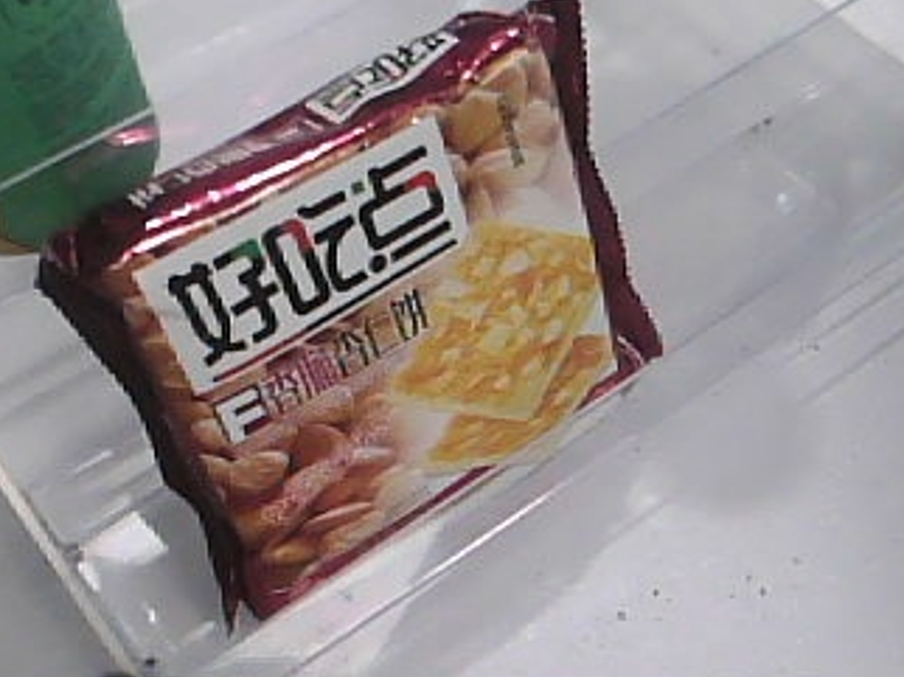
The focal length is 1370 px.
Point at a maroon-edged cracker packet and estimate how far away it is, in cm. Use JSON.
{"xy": [355, 307], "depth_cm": 33.3}
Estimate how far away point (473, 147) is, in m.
0.335
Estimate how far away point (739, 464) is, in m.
0.415
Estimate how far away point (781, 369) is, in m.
0.434
